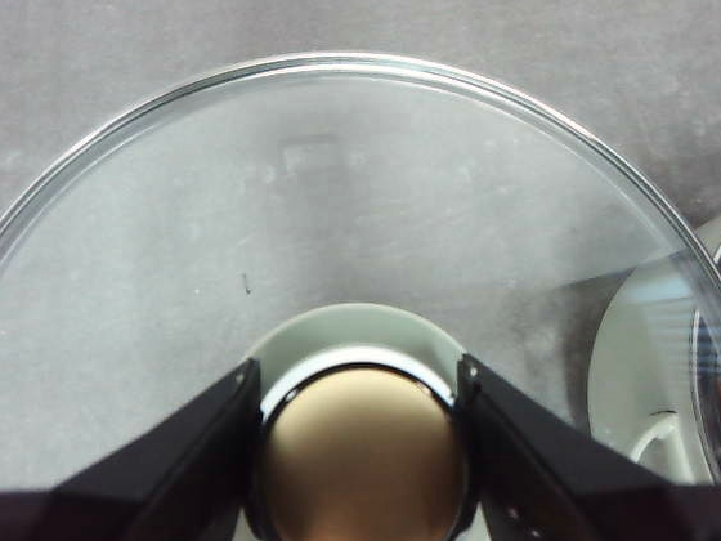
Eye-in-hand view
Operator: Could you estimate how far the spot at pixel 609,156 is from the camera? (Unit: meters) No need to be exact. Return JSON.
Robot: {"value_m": 0.18}
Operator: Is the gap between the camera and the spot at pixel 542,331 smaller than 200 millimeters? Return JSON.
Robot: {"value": false}
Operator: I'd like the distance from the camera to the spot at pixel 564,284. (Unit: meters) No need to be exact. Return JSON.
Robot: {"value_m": 0.42}
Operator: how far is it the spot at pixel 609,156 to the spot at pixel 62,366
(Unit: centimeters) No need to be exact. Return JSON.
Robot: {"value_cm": 37}
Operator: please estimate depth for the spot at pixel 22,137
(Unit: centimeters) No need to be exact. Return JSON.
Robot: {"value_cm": 45}
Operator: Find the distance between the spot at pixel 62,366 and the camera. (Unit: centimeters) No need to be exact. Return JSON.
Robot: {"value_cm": 40}
